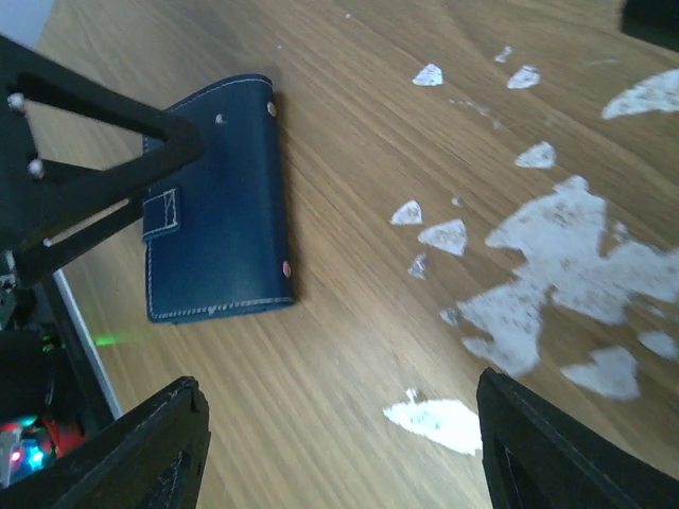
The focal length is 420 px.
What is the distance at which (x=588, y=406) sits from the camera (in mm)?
118

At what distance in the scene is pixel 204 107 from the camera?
18.8cm

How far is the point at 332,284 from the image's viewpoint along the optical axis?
0.555 ft

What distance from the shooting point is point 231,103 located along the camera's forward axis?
0.181 m

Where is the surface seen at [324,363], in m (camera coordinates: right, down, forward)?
(-0.007, 0.043, 0.168)

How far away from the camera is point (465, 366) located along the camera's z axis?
0.138 meters

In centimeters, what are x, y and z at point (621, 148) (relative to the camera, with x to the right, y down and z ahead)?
(8.1, -3.1, 11.9)

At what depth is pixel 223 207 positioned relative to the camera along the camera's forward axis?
0.178 metres

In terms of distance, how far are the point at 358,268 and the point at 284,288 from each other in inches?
1.23

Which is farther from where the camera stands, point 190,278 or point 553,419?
point 190,278

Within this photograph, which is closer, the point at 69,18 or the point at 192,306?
the point at 192,306

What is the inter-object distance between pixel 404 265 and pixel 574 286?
5.5cm

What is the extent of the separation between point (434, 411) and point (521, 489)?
6.3 centimetres

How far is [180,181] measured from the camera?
0.628 ft

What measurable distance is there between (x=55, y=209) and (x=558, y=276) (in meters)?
0.154

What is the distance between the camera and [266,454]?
0.181 m

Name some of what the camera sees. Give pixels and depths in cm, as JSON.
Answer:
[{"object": "card holder", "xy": [218, 202], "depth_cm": 18.0}]
